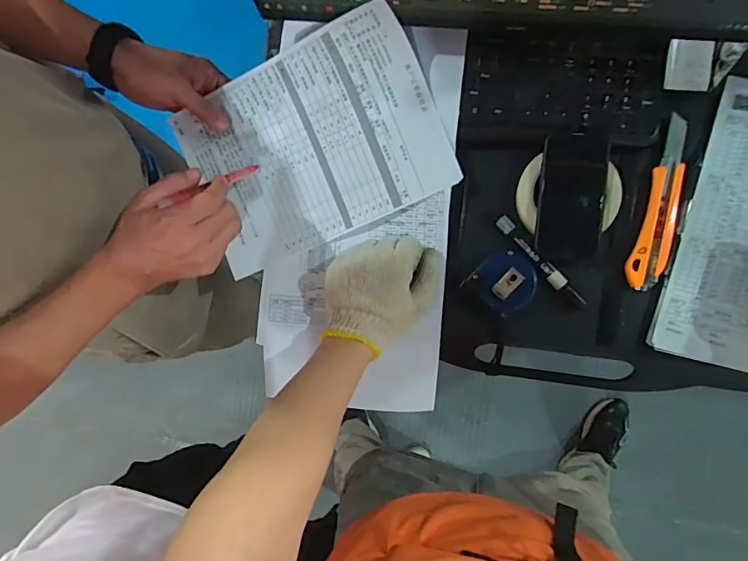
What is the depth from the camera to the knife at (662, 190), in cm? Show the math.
Edges: (686, 120), (636, 290)
Physical span across the line of sight ≈ 18.9 cm
Apparent span = sqrt((686 - 636)^2 + (290 - 120)^2) = 177 px
Focal length ≈ 470 px
Depth = focal length * physical span / apparent span = 470 * 18.9 / 177 = 50.2 cm
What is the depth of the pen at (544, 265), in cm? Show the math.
Edges: (497, 218), (582, 306)
Physical span across the line of sight ≈ 13.5 cm
Apparent span = sqrt((582 - 497)^2 + (306 - 218)^2) = 122 px
Depth = focal length * physical span / apparent span = 470 * 13.5 / 122 = 52.0 cm
